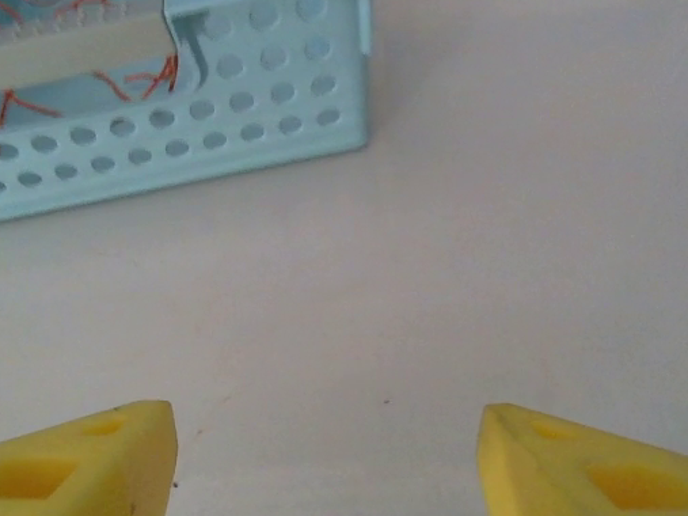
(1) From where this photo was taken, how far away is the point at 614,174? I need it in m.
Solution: 0.197 m
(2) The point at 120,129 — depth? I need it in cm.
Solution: 18.4 cm
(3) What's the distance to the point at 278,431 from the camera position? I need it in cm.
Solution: 15.6 cm
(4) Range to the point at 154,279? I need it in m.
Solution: 0.193 m
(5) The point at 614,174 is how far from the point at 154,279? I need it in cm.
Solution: 17.2 cm
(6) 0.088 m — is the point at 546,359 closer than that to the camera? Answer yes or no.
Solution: No
